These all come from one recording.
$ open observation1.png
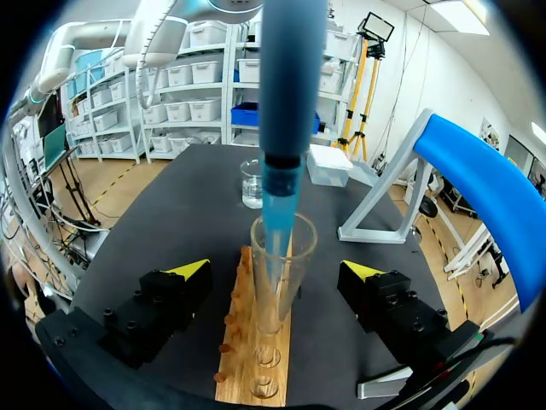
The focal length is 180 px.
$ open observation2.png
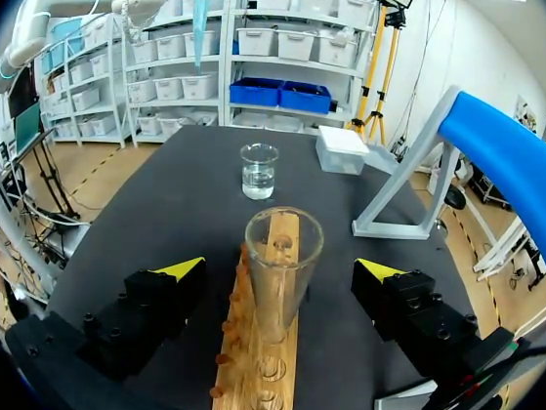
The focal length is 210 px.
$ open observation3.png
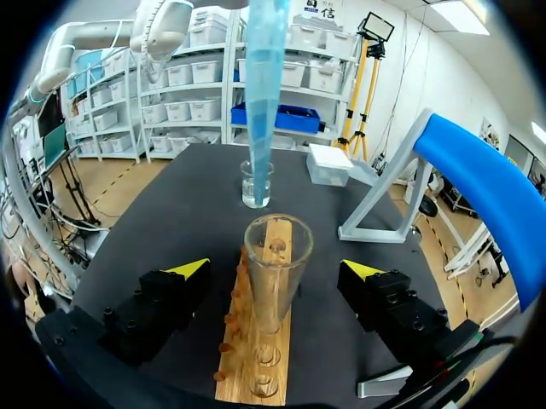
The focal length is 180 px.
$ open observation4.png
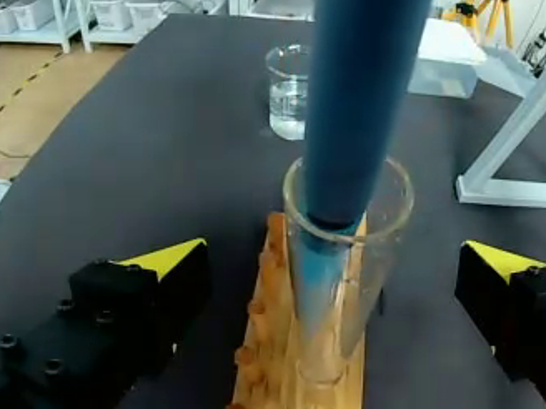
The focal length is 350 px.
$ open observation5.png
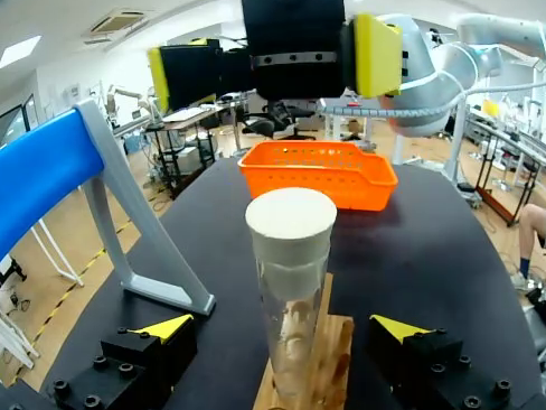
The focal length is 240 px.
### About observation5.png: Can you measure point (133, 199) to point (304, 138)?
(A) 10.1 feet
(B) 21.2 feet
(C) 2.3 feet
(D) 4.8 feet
A

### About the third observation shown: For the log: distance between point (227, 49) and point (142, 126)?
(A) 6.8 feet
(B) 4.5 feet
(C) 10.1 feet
B

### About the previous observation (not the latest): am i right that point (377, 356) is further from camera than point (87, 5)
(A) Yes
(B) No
B

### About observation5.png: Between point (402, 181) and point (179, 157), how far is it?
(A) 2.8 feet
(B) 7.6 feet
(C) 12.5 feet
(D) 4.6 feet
B

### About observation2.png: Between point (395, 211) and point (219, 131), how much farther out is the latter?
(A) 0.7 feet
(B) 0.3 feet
A

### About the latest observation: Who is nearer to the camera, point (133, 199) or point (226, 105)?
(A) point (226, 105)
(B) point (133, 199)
B

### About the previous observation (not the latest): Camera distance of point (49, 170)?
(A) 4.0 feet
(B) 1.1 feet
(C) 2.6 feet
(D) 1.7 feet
B

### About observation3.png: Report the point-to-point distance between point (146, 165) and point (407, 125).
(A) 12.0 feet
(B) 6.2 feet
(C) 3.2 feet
A

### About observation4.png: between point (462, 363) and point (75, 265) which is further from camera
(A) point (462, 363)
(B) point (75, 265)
B

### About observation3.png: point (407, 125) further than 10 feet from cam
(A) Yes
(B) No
B

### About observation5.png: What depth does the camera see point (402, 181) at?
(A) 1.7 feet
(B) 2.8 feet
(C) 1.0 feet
A

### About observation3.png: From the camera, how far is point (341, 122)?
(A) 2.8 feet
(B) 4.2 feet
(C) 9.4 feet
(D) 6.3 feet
D

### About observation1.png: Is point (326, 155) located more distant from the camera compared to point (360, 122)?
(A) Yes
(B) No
B

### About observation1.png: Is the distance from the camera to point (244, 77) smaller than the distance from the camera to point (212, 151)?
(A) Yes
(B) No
B

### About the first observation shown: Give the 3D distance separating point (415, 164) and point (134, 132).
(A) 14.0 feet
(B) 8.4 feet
A

